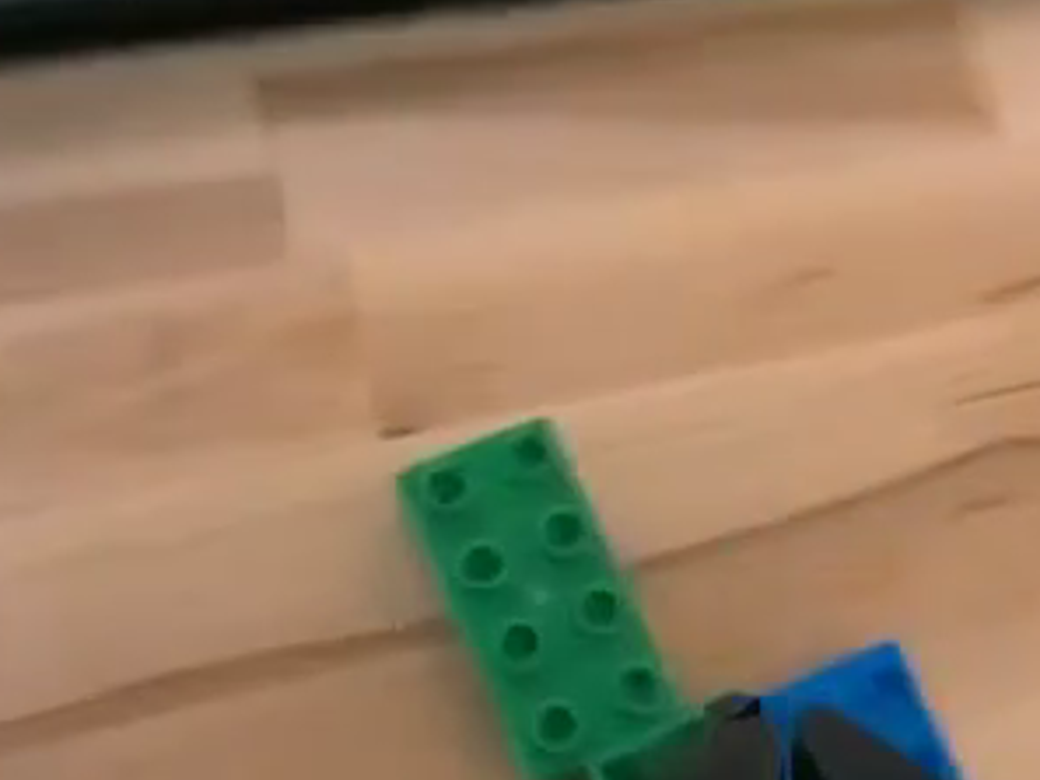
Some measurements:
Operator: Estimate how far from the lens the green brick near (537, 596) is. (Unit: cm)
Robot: ~20.9cm.
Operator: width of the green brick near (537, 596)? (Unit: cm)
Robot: ~3.0cm.
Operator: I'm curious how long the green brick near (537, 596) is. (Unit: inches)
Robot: ~2.5in.
